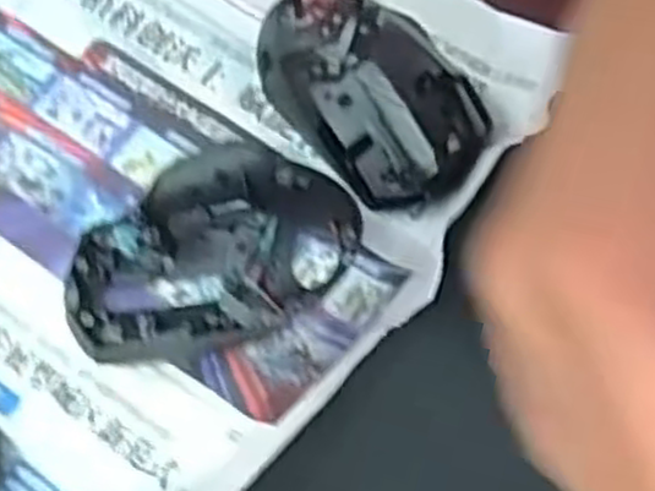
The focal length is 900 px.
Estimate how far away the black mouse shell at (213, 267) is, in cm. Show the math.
Edges: (91, 357), (324, 175)
Physical size ~ 11.5 cm
Size in pixels = sqrt((324 - 91)**2 + (357 - 175)**2) = 296 px
Depth = focal length * physical size / size in pixels = 900 * 11.5 / 296 = 35.0 cm
